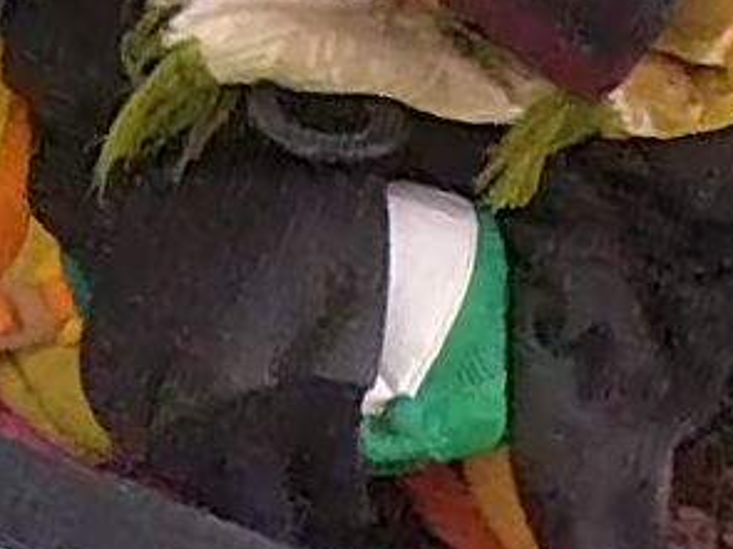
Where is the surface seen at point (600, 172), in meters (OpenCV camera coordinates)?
(0.096, -0.042, 0.598)

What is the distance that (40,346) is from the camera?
0.663 meters

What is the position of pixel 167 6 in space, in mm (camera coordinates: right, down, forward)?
(-79, -107, 575)

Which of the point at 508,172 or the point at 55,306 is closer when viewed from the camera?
the point at 508,172

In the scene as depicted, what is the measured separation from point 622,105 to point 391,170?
97 mm

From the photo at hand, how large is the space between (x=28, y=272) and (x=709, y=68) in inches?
12.49

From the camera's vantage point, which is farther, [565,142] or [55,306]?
[55,306]

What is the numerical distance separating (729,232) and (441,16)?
0.153 meters

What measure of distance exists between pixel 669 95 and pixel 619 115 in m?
0.021

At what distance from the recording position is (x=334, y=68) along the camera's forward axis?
0.566 m

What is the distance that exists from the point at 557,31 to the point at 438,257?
0.335 ft

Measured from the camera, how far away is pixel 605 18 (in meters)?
0.575

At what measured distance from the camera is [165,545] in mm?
539

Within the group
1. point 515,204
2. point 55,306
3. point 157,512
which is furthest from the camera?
point 55,306

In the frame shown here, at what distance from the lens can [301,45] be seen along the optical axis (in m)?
0.559

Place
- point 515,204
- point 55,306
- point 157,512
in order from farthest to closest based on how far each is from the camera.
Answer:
point 55,306 > point 515,204 > point 157,512

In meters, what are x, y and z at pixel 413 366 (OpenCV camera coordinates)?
(0.019, 0.037, 0.577)

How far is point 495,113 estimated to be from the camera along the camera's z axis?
1.922ft

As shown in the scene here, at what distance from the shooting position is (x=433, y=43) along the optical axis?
578 mm

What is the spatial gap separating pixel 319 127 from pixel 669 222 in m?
0.153

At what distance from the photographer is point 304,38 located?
22.04 inches

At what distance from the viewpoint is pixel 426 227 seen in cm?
59.1
